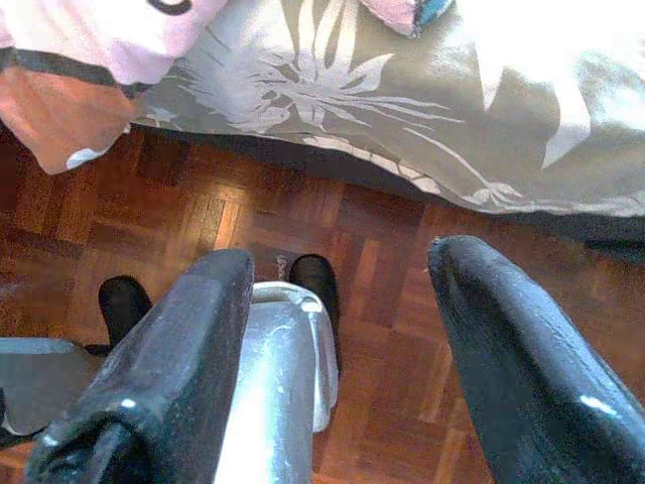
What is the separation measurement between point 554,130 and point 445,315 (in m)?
0.208

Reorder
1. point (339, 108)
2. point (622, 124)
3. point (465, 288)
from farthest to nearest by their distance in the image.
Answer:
1. point (339, 108)
2. point (622, 124)
3. point (465, 288)

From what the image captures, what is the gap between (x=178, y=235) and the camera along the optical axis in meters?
0.711

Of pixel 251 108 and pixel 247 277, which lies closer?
pixel 247 277

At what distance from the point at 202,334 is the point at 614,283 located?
0.805 meters

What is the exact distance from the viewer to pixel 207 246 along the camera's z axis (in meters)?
0.708

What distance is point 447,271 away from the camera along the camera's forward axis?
0.092 metres

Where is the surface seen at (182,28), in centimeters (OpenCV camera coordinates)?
(-7.2, -11.1, 21.3)

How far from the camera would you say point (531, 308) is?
0.065 metres

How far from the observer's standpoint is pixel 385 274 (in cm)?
69.2

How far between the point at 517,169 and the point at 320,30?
7.17 inches

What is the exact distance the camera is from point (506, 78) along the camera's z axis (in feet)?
0.747

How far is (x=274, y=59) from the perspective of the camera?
0.254m

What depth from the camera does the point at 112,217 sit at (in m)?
0.721

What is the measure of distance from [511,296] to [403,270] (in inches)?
24.92

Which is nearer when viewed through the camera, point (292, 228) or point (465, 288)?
point (465, 288)

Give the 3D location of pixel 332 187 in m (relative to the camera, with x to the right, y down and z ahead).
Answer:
(0.022, -0.086, 0.689)

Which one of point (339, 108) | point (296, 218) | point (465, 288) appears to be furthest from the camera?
point (296, 218)

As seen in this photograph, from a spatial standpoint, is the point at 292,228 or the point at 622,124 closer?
the point at 622,124

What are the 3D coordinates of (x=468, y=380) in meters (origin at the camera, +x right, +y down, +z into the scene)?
(0.031, 0.030, 0.083)

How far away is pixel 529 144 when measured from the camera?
0.876ft

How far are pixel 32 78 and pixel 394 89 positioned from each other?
8.55 inches

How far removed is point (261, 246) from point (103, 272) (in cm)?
29.3
